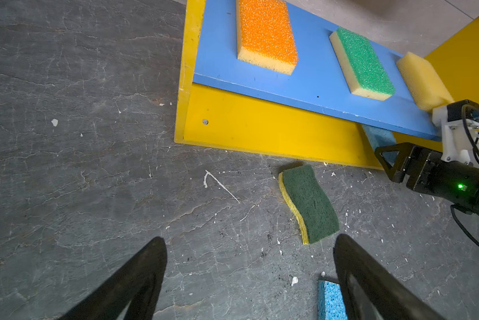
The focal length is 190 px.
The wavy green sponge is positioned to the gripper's right.
